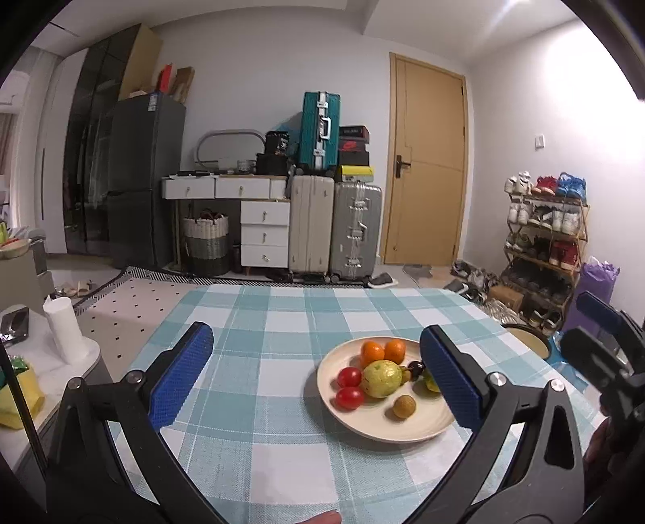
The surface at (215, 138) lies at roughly 2.0 m from the camera.
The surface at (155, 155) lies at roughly 1.6 m from the camera.
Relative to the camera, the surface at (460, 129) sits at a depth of 2.4 m.
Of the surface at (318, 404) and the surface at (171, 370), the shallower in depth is the surface at (171, 370).
